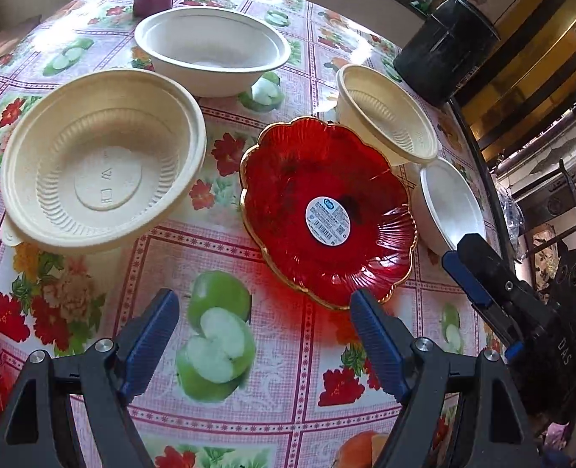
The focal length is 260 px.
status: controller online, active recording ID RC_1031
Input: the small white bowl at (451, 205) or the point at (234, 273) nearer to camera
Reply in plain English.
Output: The point at (234, 273) is closer to the camera.
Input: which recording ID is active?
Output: RC_1031
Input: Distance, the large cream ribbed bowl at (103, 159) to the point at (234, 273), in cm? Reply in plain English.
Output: I'd say 13.4 centimetres.
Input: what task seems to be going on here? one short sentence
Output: It looks like a bowl-handling task, maybe picking up or sorting bowls.
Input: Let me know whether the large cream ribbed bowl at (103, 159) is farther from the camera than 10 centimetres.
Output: Yes
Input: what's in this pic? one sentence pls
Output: A shiny red bowl with a wavy gold-coloured rim sits among several white and cream bowls on a table with a floral and fruit print covering, with black gripper parts in view.
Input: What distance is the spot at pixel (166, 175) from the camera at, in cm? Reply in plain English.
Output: The camera is 17.3 centimetres from the spot at pixel (166, 175).
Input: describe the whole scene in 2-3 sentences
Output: Several bowls are laid out on a table covered with a flower and fruit print. One is glossy red with a scalloped rim and a round sticker inside, and the others are white or cream. Black gripper parts reach in from the bottom and right, and there's some metal framing in the top right background.
